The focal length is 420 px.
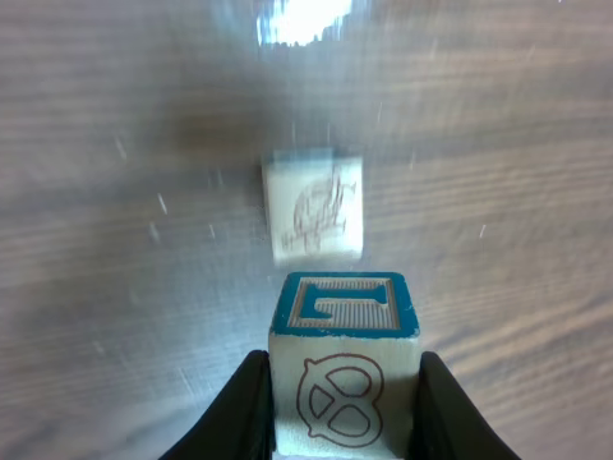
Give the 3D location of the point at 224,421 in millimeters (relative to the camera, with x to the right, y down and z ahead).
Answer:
(-13, 30, 65)

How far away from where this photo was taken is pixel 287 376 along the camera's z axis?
0.083 meters

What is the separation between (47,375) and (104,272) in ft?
0.156

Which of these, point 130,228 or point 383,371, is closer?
point 383,371

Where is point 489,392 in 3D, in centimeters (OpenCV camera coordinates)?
(9.2, 8.2, 20.2)

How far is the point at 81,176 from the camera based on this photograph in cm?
14.5

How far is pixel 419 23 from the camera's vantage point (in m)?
0.147

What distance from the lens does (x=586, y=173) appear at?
0.175m

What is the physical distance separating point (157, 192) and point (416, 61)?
10.5 cm

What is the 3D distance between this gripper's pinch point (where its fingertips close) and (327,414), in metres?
0.012

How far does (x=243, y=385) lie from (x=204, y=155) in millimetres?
94

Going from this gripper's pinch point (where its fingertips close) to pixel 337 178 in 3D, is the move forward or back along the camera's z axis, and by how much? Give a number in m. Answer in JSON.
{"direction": "forward", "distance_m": 0.034}

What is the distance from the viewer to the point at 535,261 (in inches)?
7.24

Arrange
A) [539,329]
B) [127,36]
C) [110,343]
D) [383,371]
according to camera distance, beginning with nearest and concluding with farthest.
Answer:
1. [383,371]
2. [127,36]
3. [110,343]
4. [539,329]

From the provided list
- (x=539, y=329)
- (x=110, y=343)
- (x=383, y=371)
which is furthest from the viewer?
(x=539, y=329)

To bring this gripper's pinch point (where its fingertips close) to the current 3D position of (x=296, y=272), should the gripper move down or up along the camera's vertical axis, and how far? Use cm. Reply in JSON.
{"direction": "up", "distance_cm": 2.3}

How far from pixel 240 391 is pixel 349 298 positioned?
0.103 feet

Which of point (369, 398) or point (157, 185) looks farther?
point (157, 185)

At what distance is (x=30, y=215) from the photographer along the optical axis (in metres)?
0.146

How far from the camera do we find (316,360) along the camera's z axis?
0.082m

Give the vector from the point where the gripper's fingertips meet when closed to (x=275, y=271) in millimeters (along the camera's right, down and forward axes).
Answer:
(-17, -18, 71)

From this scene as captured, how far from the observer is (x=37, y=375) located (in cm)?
16.2

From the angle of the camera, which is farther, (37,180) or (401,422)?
(37,180)

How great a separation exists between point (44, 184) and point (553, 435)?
269mm

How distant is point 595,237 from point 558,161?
0.045 m

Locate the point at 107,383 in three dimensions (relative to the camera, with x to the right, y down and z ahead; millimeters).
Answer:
(-78, 61, 168)

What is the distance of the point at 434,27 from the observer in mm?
148
